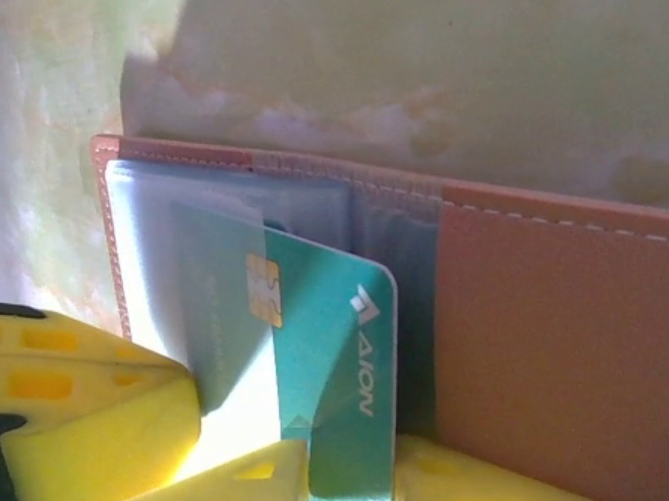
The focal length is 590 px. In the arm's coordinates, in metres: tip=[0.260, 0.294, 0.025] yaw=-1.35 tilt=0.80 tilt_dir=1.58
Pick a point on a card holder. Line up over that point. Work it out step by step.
Card holder: pixel (620, 348)
Where the gripper would land: (346, 465)
Gap right in the picture ≈ 0.035 m
Gap up in the picture ≈ 0.029 m
Picture right, in the arm's axes = (cos(yaw), sin(yaw)) = (cos(-1.35), sin(-1.35)) = (0.219, -0.976)
Picture up, in the arm's axes = (-sin(yaw), cos(yaw)) = (0.976, 0.219)
Move = gap right · picture right + gap up · picture up = 0.035 · (0.219, -0.976) + 0.029 · (0.976, 0.219) = (0.036, -0.028) m
Target = tip + move = (0.260, 0.294) + (0.036, -0.028) = (0.296, 0.266) m
Distance to move = √(0.036² + (-0.028)²) = 0.046 m
Lined up before the move (within 0.02 m)? 0.046 ≥ 0.02, so no
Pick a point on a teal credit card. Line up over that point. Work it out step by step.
Teal credit card: pixel (282, 296)
Where the gripper would land: (346, 465)
Gap right in the picture ≈ -0.008 m
Gap up in the picture ≈ 0.028 m
Picture right, in the arm's axes = (cos(yaw), sin(yaw)) = (cos(-1.35), sin(-1.35)) = (0.219, -0.976)
Picture up, in the arm's axes = (-sin(yaw), cos(yaw)) = (0.976, 0.219)
Move = gap right · picture right + gap up · picture up = -0.008 · (0.219, -0.976) + 0.028 · (0.976, 0.219) = (0.026, 0.014) m
Target = tip + move = (0.260, 0.294) + (0.026, 0.014) = (0.286, 0.308) m
Distance to move = √(0.026² + 0.014²) = 0.030 m
Lined up before the move (within 0.02 m)? 0.030 ≥ 0.02, so no
